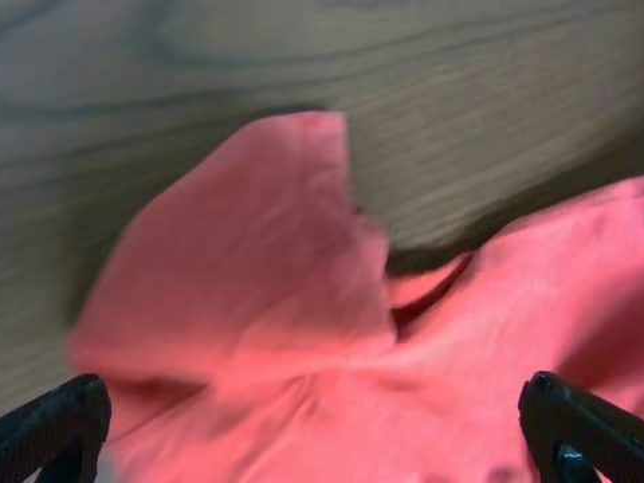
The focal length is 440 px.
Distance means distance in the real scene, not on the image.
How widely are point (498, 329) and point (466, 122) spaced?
11.1 cm

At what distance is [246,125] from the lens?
0.209m

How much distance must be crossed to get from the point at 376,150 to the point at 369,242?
7.1 centimetres

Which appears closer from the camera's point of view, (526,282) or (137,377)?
(137,377)

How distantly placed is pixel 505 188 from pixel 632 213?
0.062 meters

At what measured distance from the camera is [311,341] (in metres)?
0.165

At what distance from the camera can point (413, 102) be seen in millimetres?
232

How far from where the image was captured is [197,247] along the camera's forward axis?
0.169m

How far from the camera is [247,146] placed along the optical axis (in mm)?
185

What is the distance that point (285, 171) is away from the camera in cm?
18.1

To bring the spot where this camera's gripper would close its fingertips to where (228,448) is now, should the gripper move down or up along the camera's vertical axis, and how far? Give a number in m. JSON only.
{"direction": "down", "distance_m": 0.043}

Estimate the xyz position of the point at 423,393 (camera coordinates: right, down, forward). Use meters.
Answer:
(0.044, 0.067, 0.192)

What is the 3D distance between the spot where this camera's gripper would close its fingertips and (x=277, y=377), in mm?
77

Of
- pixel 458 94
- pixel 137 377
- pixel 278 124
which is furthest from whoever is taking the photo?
pixel 458 94

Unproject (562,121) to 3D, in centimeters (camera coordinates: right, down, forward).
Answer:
(13.9, -6.9, 25.1)

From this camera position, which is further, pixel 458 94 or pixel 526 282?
pixel 458 94

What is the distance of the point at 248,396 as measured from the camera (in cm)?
16.6

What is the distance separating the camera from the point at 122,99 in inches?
7.82

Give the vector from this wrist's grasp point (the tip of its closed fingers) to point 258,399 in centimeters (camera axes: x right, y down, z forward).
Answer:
(-2.2, 2.7, 7.1)

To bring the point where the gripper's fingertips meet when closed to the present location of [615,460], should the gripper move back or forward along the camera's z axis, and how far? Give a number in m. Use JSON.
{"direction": "back", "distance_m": 0.027}

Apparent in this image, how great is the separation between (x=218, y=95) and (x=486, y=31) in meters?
0.160

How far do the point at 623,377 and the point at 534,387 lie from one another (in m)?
0.149

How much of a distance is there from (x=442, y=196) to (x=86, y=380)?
0.184 metres

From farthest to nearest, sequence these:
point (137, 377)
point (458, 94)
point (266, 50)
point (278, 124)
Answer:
point (458, 94), point (266, 50), point (278, 124), point (137, 377)

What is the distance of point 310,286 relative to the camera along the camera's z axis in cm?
16.7

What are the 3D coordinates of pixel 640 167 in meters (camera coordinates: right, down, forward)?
(0.188, -0.044, 0.257)

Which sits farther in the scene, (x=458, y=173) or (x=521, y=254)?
(x=458, y=173)
